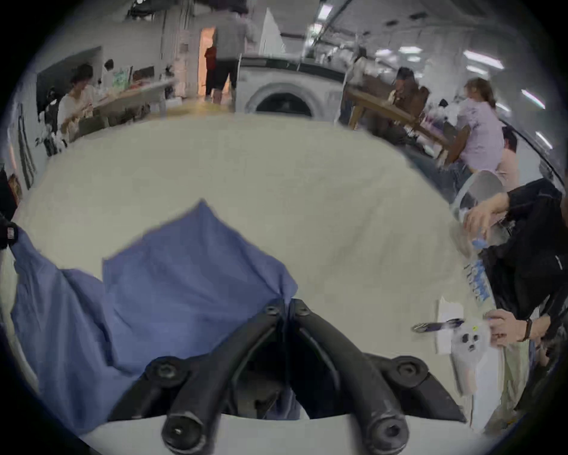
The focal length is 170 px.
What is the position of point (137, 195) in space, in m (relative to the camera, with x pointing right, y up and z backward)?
(-0.249, 0.053, -0.216)

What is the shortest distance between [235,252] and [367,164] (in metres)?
0.415

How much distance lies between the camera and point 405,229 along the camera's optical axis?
259mm

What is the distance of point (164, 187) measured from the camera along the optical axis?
0.237m

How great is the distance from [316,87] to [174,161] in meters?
0.830

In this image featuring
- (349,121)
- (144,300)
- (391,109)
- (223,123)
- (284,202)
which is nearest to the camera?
(144,300)

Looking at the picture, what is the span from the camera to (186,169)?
0.276 m

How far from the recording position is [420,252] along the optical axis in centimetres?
22.9

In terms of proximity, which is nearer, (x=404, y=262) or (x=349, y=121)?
(x=404, y=262)

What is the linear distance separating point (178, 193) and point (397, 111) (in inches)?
44.06

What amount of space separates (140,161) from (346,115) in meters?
1.053

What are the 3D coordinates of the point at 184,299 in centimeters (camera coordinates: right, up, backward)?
(-8.8, -6.4, -12.6)

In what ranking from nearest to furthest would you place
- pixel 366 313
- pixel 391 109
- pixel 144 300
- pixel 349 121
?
pixel 144 300 → pixel 366 313 → pixel 391 109 → pixel 349 121

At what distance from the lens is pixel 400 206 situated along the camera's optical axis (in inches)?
11.95

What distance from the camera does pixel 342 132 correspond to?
1.955ft

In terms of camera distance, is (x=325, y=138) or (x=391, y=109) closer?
(x=325, y=138)

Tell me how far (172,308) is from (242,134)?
441mm

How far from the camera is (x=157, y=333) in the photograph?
0.102 meters

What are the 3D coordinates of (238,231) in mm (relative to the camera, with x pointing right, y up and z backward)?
(-56, -5, -204)

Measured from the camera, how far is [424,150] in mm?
2423

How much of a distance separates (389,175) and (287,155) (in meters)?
0.281

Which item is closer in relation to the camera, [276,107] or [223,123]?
[223,123]

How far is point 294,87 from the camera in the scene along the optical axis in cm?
70.8
